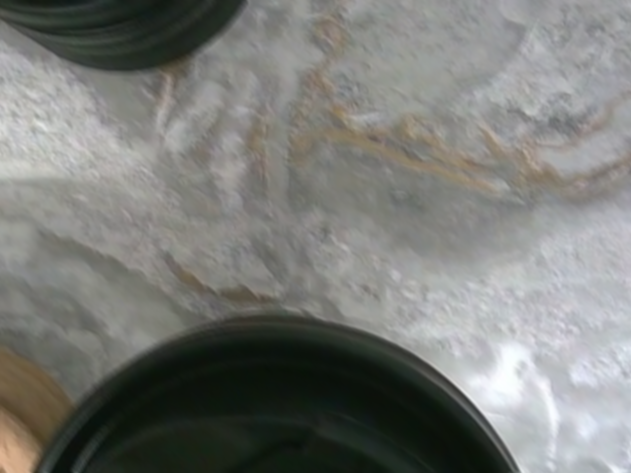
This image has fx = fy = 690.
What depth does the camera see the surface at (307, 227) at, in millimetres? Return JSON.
{"value_mm": 223}
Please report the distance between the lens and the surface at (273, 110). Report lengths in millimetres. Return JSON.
{"value_mm": 221}
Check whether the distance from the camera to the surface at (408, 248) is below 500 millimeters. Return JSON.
{"value": true}
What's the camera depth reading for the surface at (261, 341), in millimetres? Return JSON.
{"value_mm": 111}
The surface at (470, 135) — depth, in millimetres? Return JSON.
{"value_mm": 224}
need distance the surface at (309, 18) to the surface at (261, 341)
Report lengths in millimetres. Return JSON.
{"value_mm": 139}
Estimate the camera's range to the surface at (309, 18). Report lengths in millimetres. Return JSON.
{"value_mm": 220}
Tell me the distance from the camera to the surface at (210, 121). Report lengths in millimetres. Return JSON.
{"value_mm": 220}
